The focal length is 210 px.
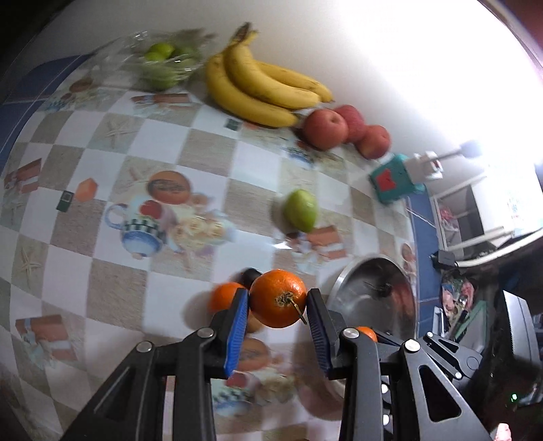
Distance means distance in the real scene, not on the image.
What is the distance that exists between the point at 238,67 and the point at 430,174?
1.145 feet

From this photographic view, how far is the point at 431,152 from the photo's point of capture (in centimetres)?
26.5

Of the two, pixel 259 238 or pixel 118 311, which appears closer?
pixel 118 311

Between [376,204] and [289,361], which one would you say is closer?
[289,361]

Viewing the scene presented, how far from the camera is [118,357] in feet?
0.450

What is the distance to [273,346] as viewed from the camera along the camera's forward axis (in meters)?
0.215

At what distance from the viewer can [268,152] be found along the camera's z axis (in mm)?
277

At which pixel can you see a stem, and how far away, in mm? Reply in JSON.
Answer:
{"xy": [278, 299], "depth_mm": 118}

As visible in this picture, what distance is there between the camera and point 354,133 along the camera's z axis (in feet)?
1.119

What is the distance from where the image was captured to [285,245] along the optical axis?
25.6cm

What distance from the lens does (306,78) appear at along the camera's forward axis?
0.269 m

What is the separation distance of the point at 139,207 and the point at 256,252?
141 mm

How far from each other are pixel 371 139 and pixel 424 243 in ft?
1.007

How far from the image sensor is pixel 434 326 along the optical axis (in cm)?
40.2

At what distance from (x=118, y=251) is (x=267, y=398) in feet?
0.759

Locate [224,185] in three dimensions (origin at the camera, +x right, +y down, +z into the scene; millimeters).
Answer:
(-59, -63, 236)

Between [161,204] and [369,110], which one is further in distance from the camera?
[369,110]

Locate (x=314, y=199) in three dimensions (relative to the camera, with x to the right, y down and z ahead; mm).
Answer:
(48, -48, 250)
